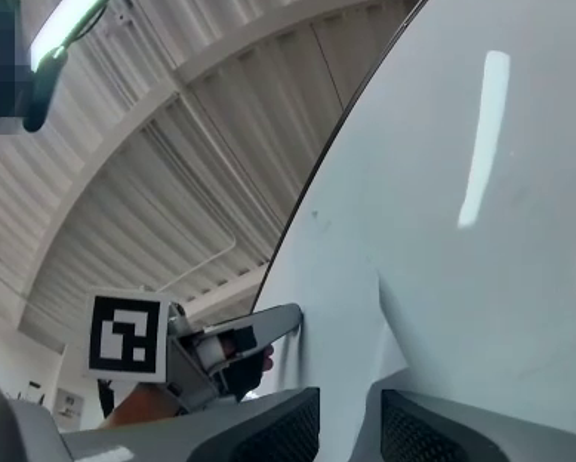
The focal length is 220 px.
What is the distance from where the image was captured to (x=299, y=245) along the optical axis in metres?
0.322

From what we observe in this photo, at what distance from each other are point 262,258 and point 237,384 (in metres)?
2.115

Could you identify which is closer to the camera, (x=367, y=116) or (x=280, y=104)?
(x=367, y=116)

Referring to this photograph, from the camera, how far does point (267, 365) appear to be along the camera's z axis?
23.7cm

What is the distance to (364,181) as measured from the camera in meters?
0.200

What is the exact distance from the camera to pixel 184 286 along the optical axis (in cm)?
245.5

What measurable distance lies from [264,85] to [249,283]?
1749 mm

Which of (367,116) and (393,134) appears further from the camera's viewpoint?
(367,116)

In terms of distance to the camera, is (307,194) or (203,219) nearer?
(307,194)

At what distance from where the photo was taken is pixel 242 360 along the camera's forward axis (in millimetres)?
220

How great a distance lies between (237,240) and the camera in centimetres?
214.1

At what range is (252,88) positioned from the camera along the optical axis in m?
1.390

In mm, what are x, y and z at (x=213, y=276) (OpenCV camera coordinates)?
(-801, 456, 2396)

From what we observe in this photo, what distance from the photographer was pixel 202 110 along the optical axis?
1443 millimetres

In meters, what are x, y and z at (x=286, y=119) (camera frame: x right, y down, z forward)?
(-0.033, -0.758, 1.526)

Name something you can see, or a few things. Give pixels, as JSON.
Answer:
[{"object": "paper", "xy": [344, 338]}]

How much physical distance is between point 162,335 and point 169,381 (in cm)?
3.6

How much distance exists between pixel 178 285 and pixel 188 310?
1.176 feet
